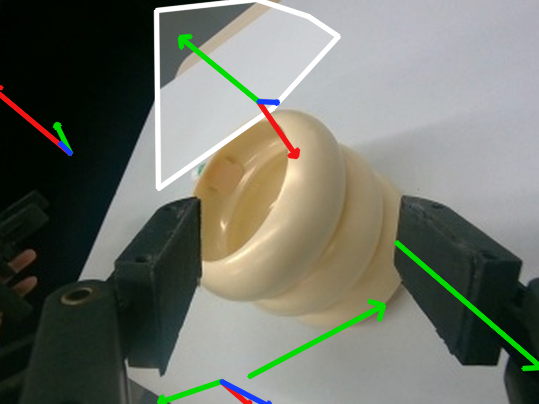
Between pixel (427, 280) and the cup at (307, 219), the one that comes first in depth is pixel (427, 280).
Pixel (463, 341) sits 7.6 centimeters from the camera.
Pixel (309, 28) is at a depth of 40.5 centimeters.
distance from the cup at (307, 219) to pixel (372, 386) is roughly 10.7 centimeters
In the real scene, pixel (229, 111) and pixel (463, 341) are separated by 42.4 centimeters, point to point.
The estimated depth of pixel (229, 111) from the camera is 46.4 centimeters.
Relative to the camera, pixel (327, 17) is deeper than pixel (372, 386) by 19.0 centimeters.
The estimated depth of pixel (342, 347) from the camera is 21.5 centimeters.
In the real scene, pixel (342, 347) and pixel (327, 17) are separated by 32.7 centimeters, point to point.
